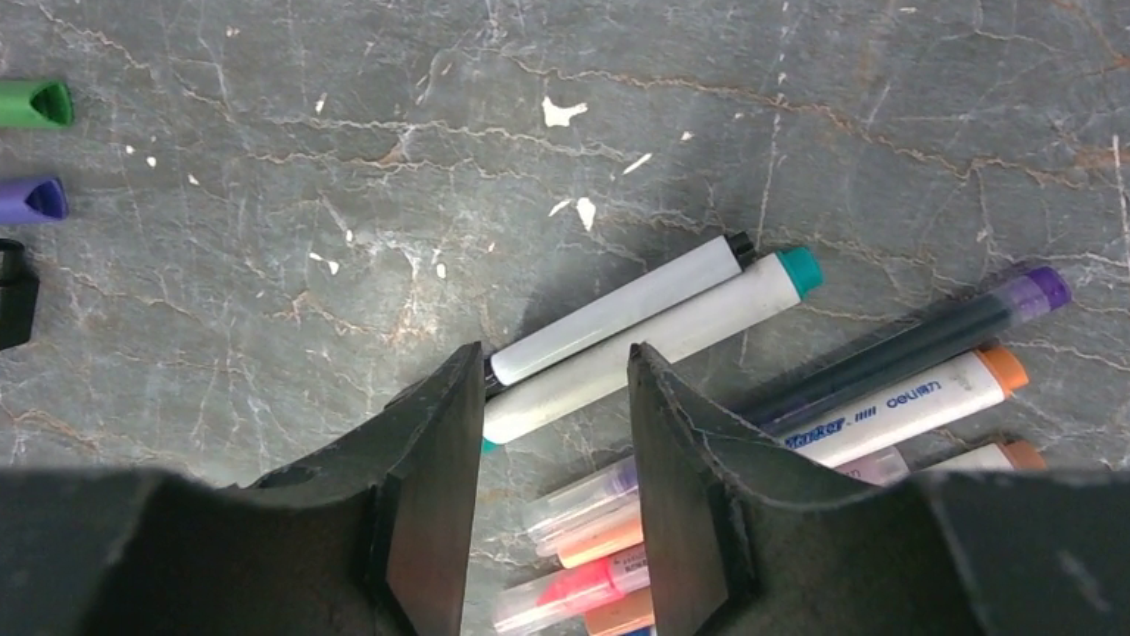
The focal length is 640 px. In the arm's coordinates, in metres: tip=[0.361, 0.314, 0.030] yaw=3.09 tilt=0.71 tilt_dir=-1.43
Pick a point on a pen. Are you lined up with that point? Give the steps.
Pen: at (1032, 293)
Where the gripper would land, going straight down: (563, 343)
Offset right in the picture ~ 0.104 m
Offset up in the picture ~ 0.016 m
Picture right, in the arm's axes = (cos(yaw), sin(yaw)) = (cos(3.09), sin(3.09)) = (-0.999, 0.052)
Picture up, in the arm's axes = (-sin(yaw), cos(yaw)) = (-0.052, -0.999)
Move = offset right * picture right + offset up * picture up = 0.104 * (-0.999, 0.052) + 0.016 * (-0.052, -0.999) = (-0.105, -0.011) m
Target = tip + move = (0.361, 0.314) + (-0.105, -0.011) = (0.256, 0.303) m
Distance to move = sqrt((-0.105)**2 + (-0.011)**2) = 0.106 m
Lined up (within 0.02 m)? 0.106 >= 0.02, so no
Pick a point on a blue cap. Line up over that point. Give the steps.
Blue cap: at (798, 261)
Where the gripper would land, going straight down: (563, 343)
Offset right in the picture ~ 0.055 m
Offset up in the picture ~ 0.022 m
Picture right, in the arm's axes = (cos(yaw), sin(yaw)) = (cos(3.09), sin(3.09)) = (-0.999, 0.052)
Picture up, in the arm's axes = (-sin(yaw), cos(yaw)) = (-0.052, -0.999)
Move = offset right * picture right + offset up * picture up = 0.055 * (-0.999, 0.052) + 0.022 * (-0.052, -0.999) = (-0.056, -0.019) m
Target = tip + move = (0.361, 0.314) + (-0.056, -0.019) = (0.305, 0.295) m
Distance to move = sqrt((-0.056)**2 + (-0.019)**2) = 0.059 m
Lined up before moving (within 0.02 m)? 0.059 >= 0.02, so no
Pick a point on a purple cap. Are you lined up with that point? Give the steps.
Purple cap: at (27, 200)
Where the gripper would land, going straight down: (563, 343)
Offset right in the picture ~ -0.154 m
Offset up in the picture ~ 0.033 m
Picture right, in the arm's axes = (cos(yaw), sin(yaw)) = (cos(3.09), sin(3.09)) = (-0.999, 0.052)
Picture up, in the arm's axes = (-sin(yaw), cos(yaw)) = (-0.052, -0.999)
Move = offset right * picture right + offset up * picture up = -0.154 * (-0.999, 0.052) + 0.033 * (-0.052, -0.999) = (0.152, -0.041) m
Target = tip + move = (0.361, 0.314) + (0.152, -0.041) = (0.513, 0.273) m
Distance to move = sqrt(0.152**2 + (-0.041)**2) = 0.157 m
Lined up (within 0.02 m)? 0.157 >= 0.02, so no
